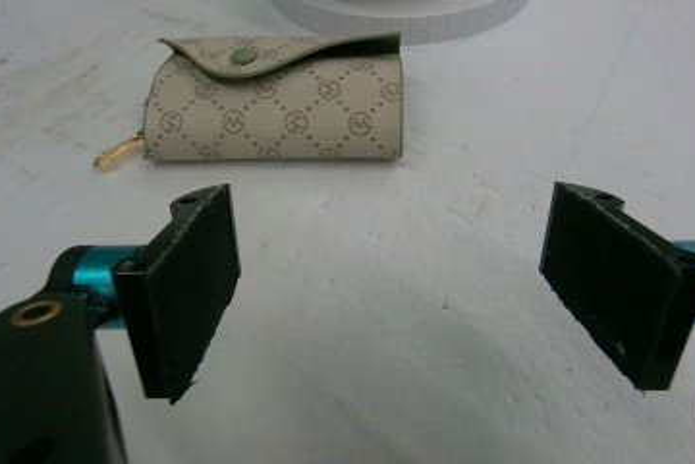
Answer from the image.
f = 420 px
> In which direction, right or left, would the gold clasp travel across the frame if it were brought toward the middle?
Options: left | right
right
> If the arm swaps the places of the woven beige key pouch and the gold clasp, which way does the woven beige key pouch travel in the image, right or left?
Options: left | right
left
